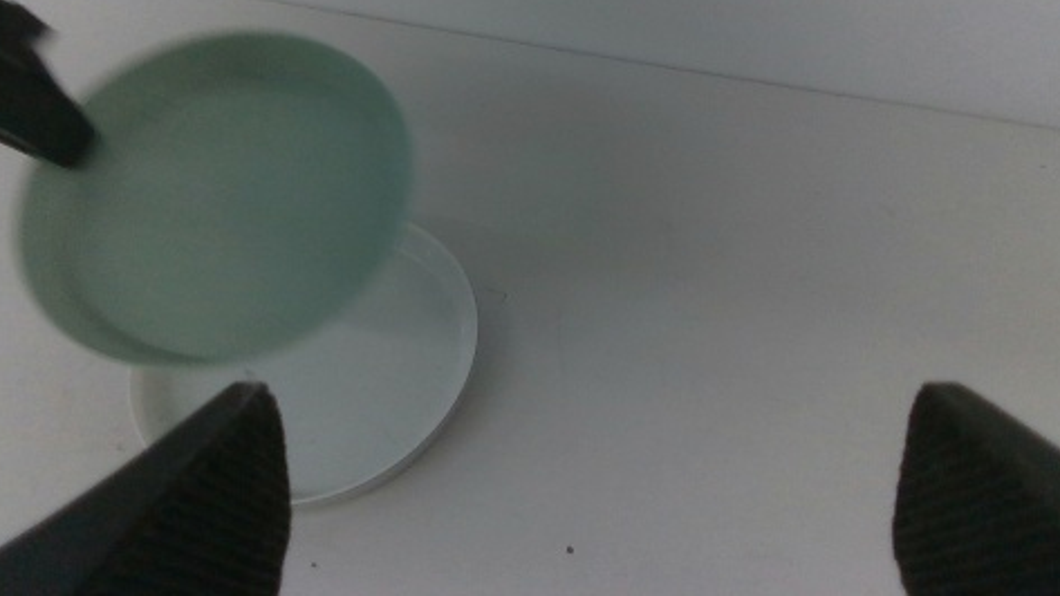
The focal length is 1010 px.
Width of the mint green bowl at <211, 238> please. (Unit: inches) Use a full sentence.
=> The span of the mint green bowl at <211, 238> from edge to edge is 7.1 in.
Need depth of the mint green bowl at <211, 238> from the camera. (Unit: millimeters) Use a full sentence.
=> Relative to the camera, the mint green bowl at <211, 238> sits at a depth of 478 mm.
